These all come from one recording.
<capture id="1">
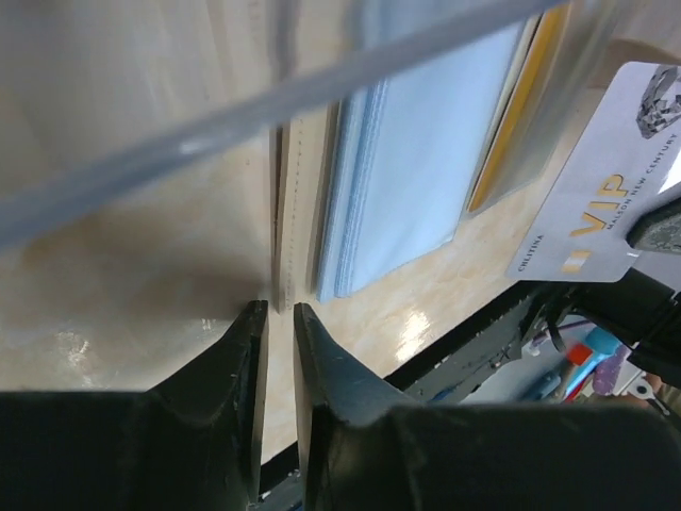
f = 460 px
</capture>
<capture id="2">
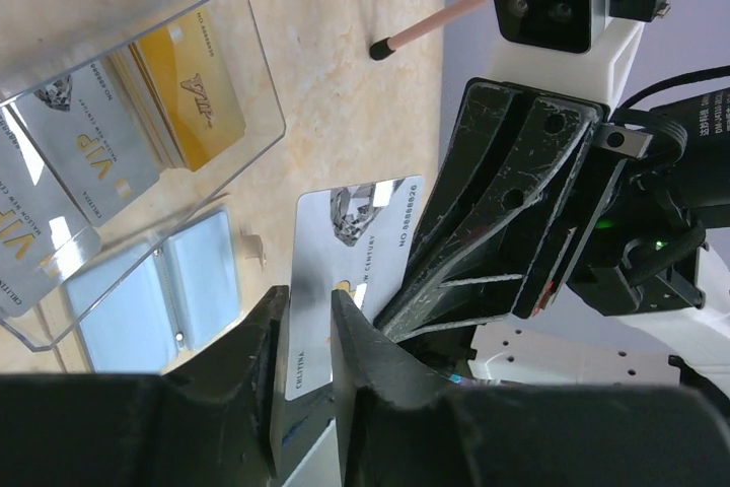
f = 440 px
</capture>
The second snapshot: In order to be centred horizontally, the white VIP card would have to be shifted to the right.
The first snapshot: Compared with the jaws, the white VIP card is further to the right in the image.
